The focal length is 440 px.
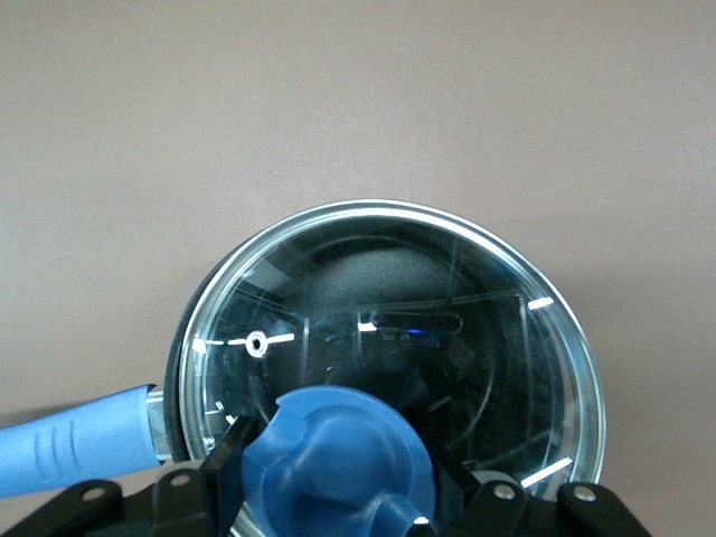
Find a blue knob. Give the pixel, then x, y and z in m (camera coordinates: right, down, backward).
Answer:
(337, 459), at (-0.007, 0.055, -0.128)

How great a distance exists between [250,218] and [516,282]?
0.162m

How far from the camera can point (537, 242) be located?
25.5 centimetres

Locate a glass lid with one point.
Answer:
(392, 358)

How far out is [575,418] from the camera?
0.172m

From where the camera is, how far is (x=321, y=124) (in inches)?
10.21

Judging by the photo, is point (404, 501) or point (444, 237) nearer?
point (404, 501)

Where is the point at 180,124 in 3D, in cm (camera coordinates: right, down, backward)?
(-11.1, -9.1, -26.4)

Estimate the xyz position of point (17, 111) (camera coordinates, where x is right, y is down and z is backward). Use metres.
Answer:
(-0.216, -0.102, -0.270)

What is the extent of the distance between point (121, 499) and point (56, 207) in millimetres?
234

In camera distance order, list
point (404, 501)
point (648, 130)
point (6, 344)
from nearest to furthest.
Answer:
point (404, 501)
point (648, 130)
point (6, 344)

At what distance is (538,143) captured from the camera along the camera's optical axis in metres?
0.252

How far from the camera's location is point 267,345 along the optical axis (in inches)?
7.38

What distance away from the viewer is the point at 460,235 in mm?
184

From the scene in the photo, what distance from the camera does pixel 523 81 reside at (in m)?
0.251

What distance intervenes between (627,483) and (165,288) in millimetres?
307

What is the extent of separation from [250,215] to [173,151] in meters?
0.062

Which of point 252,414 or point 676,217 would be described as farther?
point 676,217

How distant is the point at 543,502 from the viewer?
10.2 centimetres
